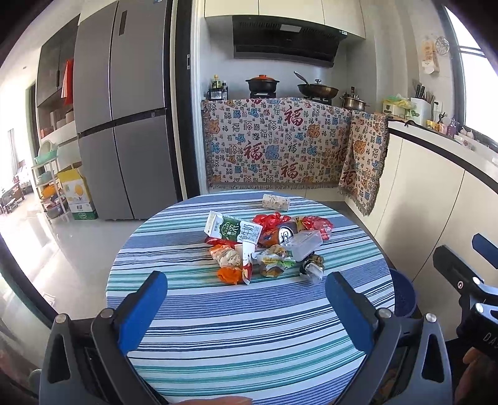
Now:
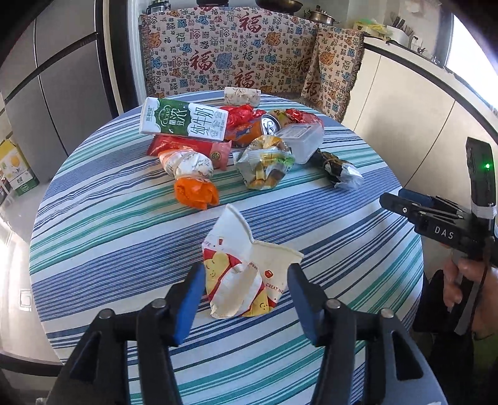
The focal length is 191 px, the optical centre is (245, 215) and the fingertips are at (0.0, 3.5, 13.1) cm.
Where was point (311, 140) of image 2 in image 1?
[306, 246]
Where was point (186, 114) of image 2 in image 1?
[238, 228]
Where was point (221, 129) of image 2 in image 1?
[256, 238]
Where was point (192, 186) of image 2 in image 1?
[228, 272]
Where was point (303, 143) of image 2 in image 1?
[299, 248]
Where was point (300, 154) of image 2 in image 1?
[297, 255]
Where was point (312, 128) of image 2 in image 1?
[310, 236]
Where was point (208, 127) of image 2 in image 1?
[249, 236]
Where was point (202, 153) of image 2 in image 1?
[235, 250]
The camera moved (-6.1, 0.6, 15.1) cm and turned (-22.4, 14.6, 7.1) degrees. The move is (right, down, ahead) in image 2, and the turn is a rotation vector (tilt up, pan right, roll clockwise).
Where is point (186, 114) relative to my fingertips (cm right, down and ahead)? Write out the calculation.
In image 1: (238, 228)
Lens distortion: too large to triangulate
Depth ~ 21.2 cm
Right of the camera ~ -7.6 cm
Down from the camera ~ -12.9 cm
Offset = (right, down, depth) - fingertips = (-7.6, -12.9, 21.2) - (0.0, 3.5, 13.1) = (-7.6, -16.4, 8.1) cm
Between the fingers? no
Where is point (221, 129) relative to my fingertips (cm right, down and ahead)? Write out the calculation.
In image 1: (256, 238)
Lens distortion: too large to triangulate
Depth ~ 24.9 cm
Right of the camera ~ -3.4 cm
Down from the camera ~ -12.0 cm
Offset = (right, down, depth) - fingertips = (-3.4, -12.0, 24.9) - (0.0, 3.5, 13.1) = (-3.4, -15.5, 11.8) cm
Between the fingers? no
